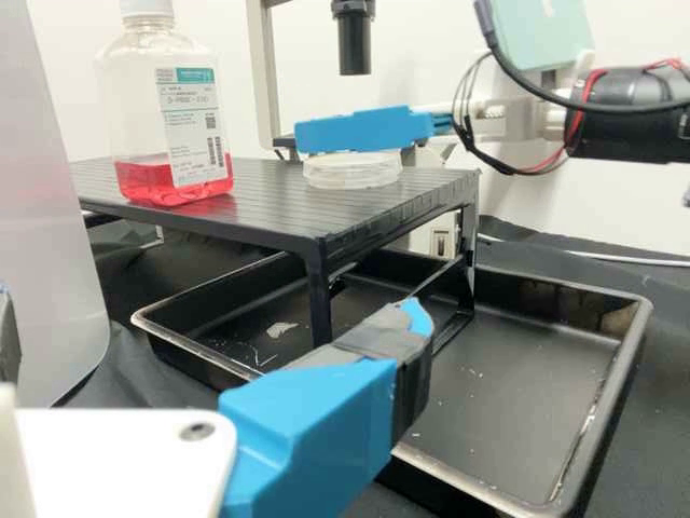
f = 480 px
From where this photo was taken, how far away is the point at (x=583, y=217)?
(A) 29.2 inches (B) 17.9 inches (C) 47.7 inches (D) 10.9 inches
A
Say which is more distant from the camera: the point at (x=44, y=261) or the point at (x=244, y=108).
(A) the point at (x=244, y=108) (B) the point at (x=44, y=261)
A
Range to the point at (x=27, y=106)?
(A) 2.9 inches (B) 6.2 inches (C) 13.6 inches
C
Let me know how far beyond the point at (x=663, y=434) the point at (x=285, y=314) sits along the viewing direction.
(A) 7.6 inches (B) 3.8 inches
A
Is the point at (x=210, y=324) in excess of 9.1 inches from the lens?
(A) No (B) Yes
B
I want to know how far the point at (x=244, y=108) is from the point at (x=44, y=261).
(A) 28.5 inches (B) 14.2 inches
A
